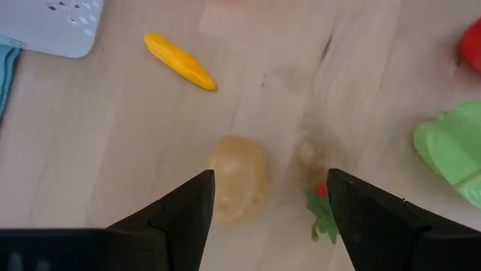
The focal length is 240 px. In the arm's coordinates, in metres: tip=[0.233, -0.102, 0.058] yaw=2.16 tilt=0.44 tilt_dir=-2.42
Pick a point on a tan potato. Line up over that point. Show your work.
Tan potato: at (237, 156)
Where the gripper would land: (263, 174)
Error right in the image ~ -0.017 m
Error up in the image ~ 0.011 m
Image right, in the arm's axes = (cos(yaw), sin(yaw)) = (cos(2.16), sin(2.16)) = (-0.556, 0.831)
Image up, in the arm's axes = (-sin(yaw), cos(yaw)) = (-0.831, -0.556)
Move = error right * image right + error up * image up = -0.017 * (-0.556, 0.831) + 0.011 * (-0.831, -0.556) = (0.000, -0.020) m
New position = tip + move = (0.233, -0.102) + (0.000, -0.020) = (0.233, -0.122) m
Length of the move = sqrt(0.000**2 + (-0.020)**2) = 0.02000 m
Lined up already (within 0.02 m)? 0.02000 >= 0.02, so no
